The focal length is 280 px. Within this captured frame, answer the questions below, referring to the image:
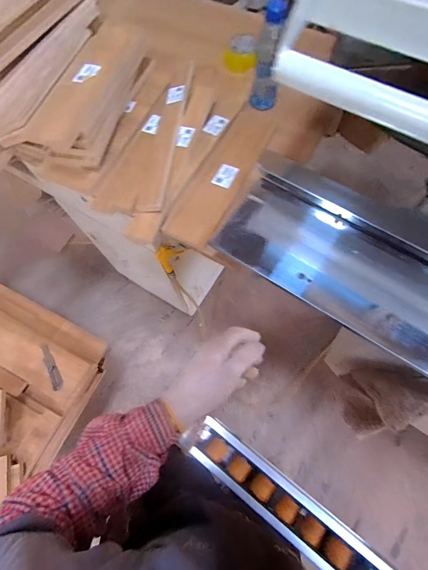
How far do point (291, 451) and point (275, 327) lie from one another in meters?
0.491

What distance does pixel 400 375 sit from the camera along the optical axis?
0.539 metres

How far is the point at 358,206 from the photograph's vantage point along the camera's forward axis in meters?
0.540

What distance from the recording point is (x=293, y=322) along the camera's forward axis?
125.4 centimetres

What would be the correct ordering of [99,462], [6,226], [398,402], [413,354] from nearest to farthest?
1. [99,462]
2. [398,402]
3. [413,354]
4. [6,226]

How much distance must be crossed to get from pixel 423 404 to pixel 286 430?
30.56 inches

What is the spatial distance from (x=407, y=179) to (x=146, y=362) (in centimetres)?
153.1

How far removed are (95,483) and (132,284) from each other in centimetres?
112.8

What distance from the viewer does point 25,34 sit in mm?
688

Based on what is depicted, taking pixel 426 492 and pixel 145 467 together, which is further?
pixel 426 492

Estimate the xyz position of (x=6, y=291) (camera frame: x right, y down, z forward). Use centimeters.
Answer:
(-74.3, 2.2, 102.1)

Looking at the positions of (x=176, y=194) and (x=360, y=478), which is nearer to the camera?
(x=176, y=194)

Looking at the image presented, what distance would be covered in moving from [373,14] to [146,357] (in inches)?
51.60

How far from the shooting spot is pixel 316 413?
1.152 metres

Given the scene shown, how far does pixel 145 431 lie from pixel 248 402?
3.141 feet

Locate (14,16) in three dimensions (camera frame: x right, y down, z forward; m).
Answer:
(-0.466, -0.628, 0.664)

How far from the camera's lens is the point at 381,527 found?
38.87 inches

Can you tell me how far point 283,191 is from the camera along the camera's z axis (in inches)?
21.79

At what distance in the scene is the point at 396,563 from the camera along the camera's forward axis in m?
0.933

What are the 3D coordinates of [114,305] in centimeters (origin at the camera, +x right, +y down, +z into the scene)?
(-49.0, 9.9, 139.6)

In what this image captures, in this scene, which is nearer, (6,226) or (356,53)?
(356,53)

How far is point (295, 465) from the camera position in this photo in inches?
43.40

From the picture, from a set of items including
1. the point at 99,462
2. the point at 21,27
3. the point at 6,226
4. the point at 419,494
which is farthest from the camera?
the point at 6,226
